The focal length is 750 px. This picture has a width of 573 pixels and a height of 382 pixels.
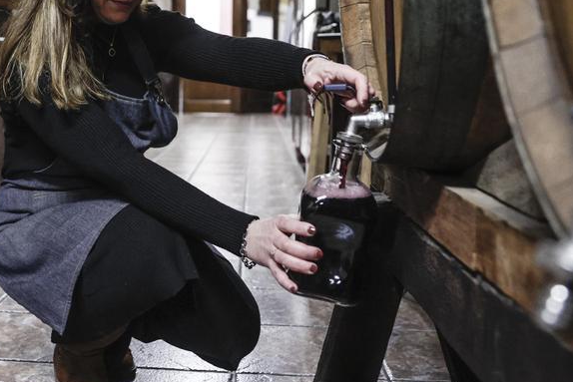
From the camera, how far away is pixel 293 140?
290 inches

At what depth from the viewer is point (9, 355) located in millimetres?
2265

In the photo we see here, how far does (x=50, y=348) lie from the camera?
7.70 feet

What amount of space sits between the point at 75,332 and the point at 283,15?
12578mm

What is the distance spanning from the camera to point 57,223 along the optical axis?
1.69 m

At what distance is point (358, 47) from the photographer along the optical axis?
4.62ft

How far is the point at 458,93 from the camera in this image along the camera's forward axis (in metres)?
0.94

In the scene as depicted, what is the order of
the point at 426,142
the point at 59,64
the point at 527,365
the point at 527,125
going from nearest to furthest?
1. the point at 527,125
2. the point at 527,365
3. the point at 426,142
4. the point at 59,64

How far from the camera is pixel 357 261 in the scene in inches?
54.2

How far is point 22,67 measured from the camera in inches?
62.7

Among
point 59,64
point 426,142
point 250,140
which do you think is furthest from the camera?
point 250,140

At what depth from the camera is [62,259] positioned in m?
1.64

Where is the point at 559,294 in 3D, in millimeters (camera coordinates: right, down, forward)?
(186, 70, 562)

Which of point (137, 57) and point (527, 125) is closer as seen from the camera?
point (527, 125)

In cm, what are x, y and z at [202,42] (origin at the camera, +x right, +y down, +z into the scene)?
(-22, -39, 191)

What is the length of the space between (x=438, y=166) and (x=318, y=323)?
176 cm

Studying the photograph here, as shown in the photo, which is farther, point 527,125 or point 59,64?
point 59,64

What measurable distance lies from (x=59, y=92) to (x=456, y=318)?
941mm

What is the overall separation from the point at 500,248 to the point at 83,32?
3.90 ft

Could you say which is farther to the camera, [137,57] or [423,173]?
[137,57]

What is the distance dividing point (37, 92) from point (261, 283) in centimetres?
183

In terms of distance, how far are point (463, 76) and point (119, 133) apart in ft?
2.92

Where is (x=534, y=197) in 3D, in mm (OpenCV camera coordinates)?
(270, 5, 884)
